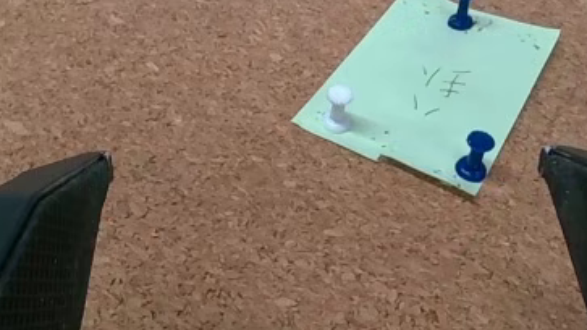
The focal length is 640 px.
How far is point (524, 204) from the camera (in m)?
0.154
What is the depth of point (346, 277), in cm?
13.9
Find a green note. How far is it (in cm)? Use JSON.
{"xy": [430, 83], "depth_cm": 18.1}
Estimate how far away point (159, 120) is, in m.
0.170
